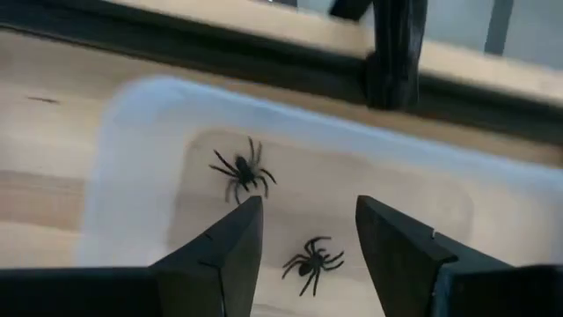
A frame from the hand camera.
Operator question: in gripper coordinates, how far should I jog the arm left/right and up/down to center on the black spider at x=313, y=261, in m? 0.004 m right / 0.052 m down
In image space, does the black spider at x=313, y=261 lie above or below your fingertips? below
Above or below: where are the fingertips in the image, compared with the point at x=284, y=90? below
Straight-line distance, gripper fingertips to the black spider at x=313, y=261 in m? 0.061 m
